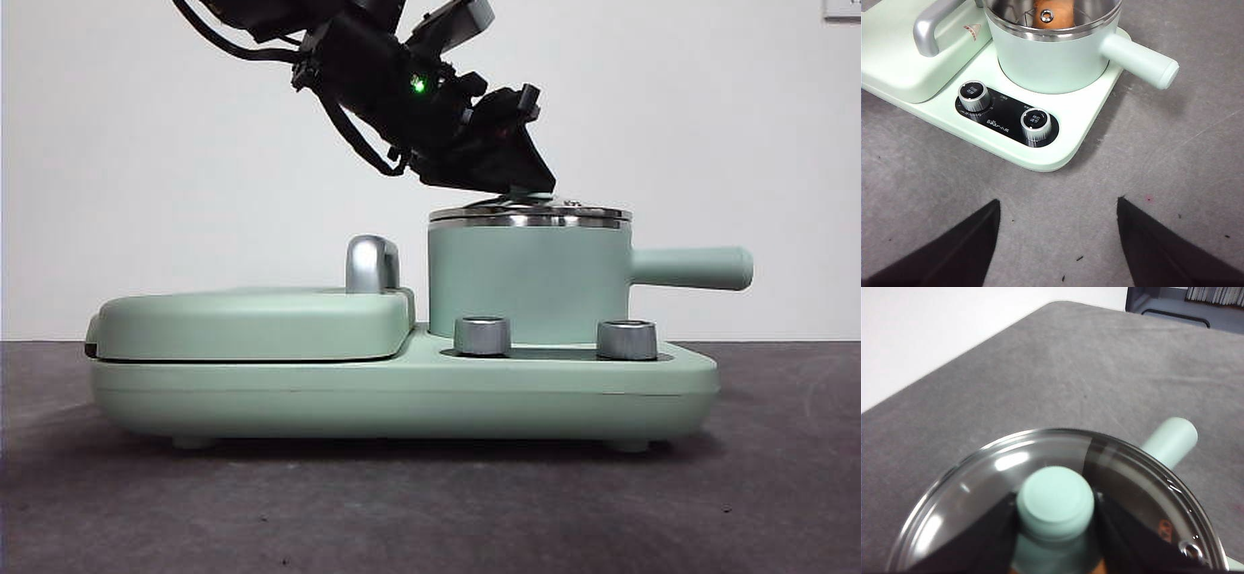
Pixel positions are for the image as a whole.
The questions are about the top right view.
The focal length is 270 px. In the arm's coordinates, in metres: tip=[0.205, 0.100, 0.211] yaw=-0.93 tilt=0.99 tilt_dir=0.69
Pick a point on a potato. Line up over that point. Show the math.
Potato: pixel (1055, 15)
Where the gripper would land: (1068, 279)
Error right in the image ≈ -0.007 m
Error up in the image ≈ 0.237 m
Image right, in the arm's axes = (cos(yaw), sin(yaw)) = (cos(-0.93), sin(-0.93)) = (0.598, -0.802)
Image up, in the arm's axes = (-sin(yaw), cos(yaw)) = (0.802, 0.598)
Move = error right × image right + error up × image up = -0.007 × (0.598, -0.802) + 0.237 × (0.802, 0.598) = (0.186, 0.147) m
Target = tip + move = (0.205, 0.100) + (0.186, 0.147) = (0.391, 0.247) m
Length of the move = √(0.186² + 0.147²) = 0.237 m
Lined up to begin with (within 0.02 m)? 0.237 ≥ 0.02, so no
